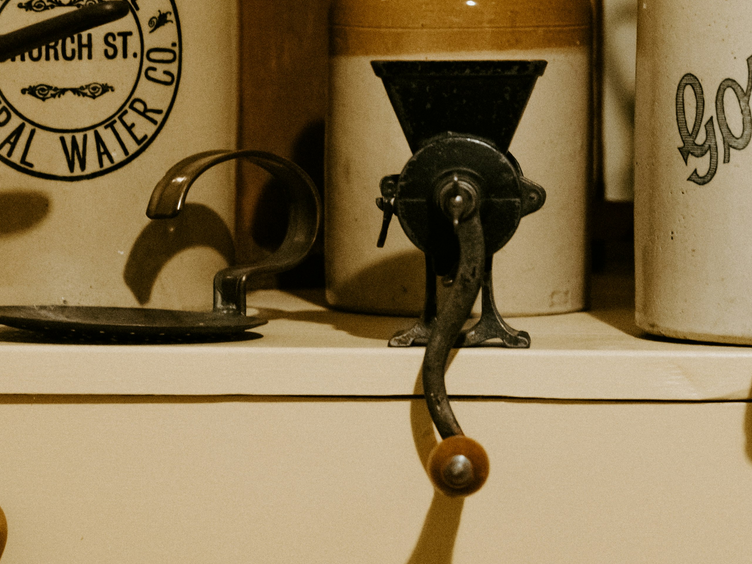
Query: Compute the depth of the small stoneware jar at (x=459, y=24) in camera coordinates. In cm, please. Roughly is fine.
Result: 167 cm
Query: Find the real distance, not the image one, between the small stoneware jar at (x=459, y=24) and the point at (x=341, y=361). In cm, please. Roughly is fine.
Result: 20 cm
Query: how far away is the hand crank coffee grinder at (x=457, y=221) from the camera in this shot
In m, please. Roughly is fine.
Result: 1.57 m
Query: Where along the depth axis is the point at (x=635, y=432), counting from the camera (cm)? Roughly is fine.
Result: 157 cm
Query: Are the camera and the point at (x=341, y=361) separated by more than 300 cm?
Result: no
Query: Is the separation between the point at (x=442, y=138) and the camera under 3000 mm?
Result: yes
